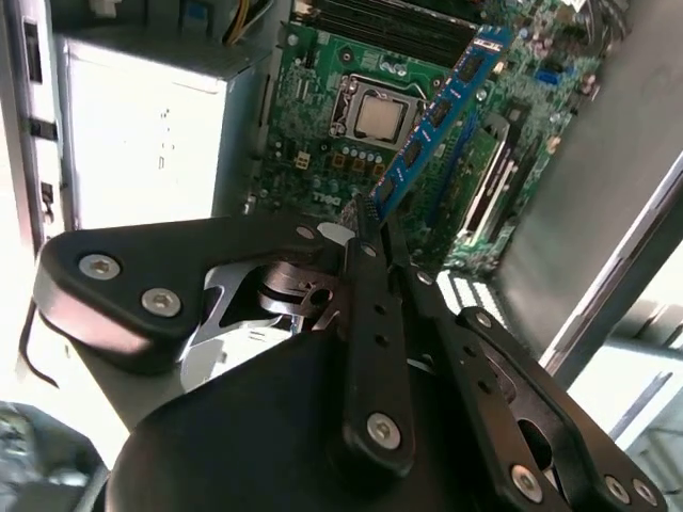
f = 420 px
Find which of the point at 88,257 and the power supply at 139,138 lies farther from the camera. The power supply at 139,138
Find which of the point at 423,319 and the point at 494,262 lies farther from the camera. The point at 494,262
Find which of the point at 485,47 and the point at 633,493 lies farther from the camera. The point at 485,47
Find which of the point at 91,368 and the point at 492,145 lies farther from the camera. The point at 492,145
Please determine how far apart the point at 492,145 and the power supply at 139,138 are. 226 mm
How much distance lies between the point at 91,368 and the point at 88,257, point to point? 20 mm
